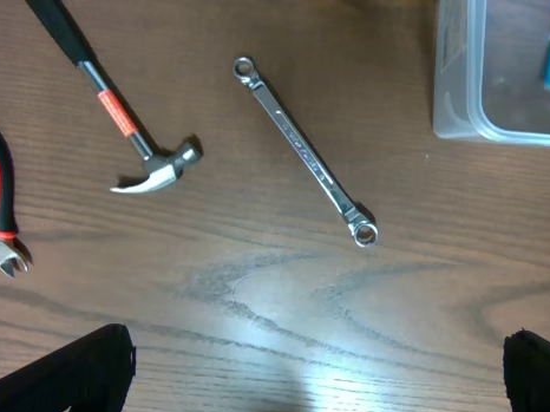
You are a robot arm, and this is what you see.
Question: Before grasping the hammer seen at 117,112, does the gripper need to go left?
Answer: yes

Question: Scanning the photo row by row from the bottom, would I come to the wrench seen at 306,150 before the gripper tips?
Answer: no

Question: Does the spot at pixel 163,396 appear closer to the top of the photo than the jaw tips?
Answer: no

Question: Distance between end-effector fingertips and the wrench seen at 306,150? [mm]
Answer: 204 mm

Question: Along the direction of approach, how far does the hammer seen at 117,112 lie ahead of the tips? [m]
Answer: 0.204 m

